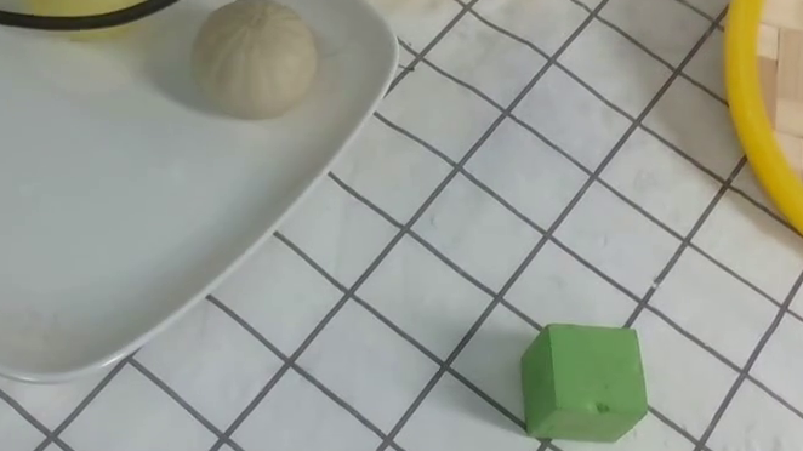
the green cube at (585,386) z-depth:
39.1cm
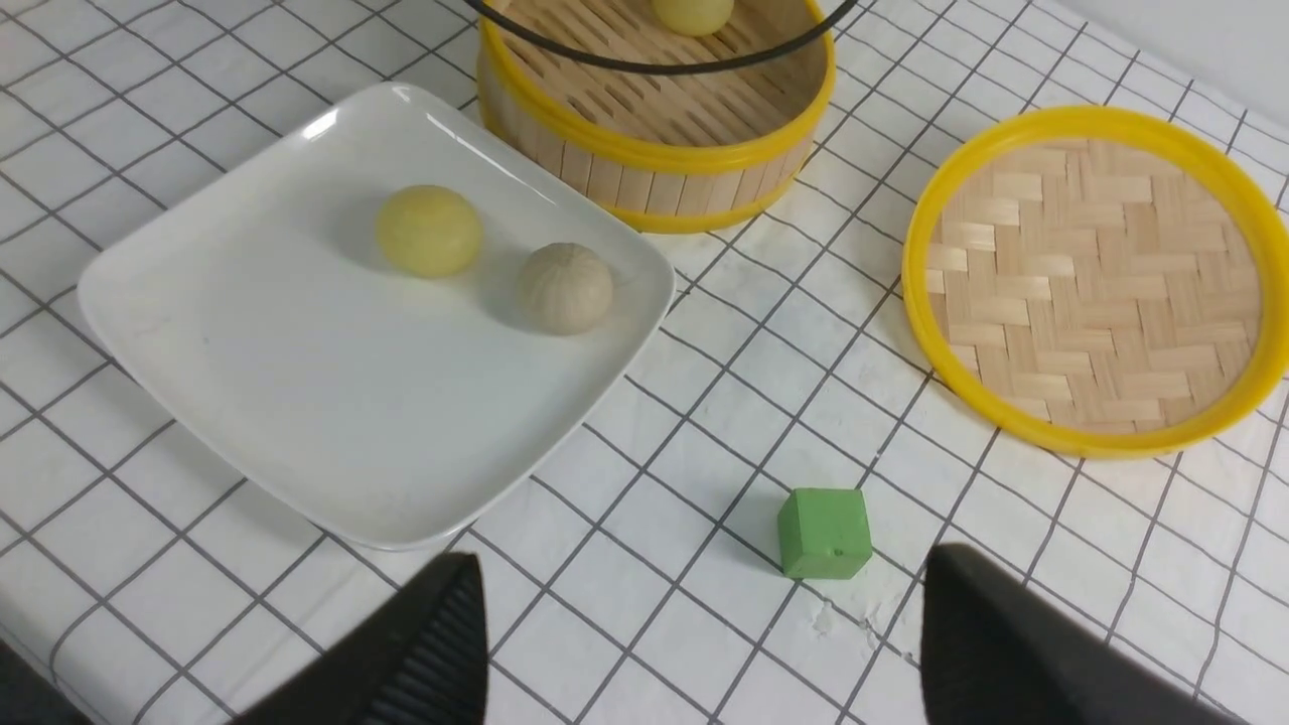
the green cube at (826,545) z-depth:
41.7cm
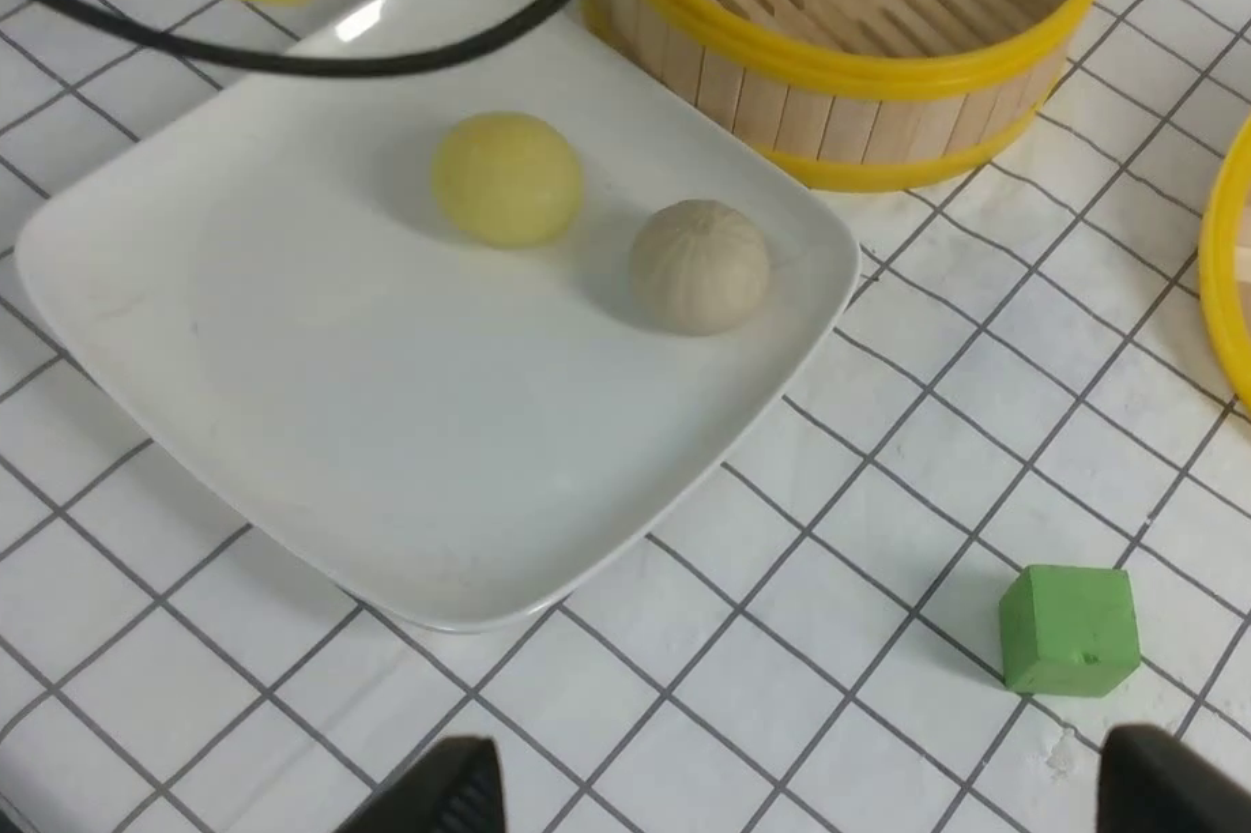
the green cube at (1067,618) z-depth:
39.3cm
